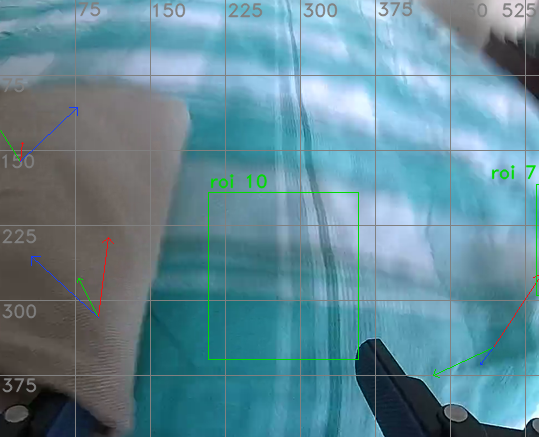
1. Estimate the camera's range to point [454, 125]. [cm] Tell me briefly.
It's 37.7 centimetres away.
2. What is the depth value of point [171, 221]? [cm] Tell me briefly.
Estimated at 18.6 centimetres.
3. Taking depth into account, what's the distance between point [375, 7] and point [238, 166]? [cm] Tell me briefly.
About 78.6 centimetres.
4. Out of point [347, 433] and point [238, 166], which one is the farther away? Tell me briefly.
Farther: point [238, 166]
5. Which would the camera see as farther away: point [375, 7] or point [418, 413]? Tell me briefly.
The more distant is point [375, 7].
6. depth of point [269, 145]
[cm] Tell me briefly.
Maybe 25.0 centimetres.
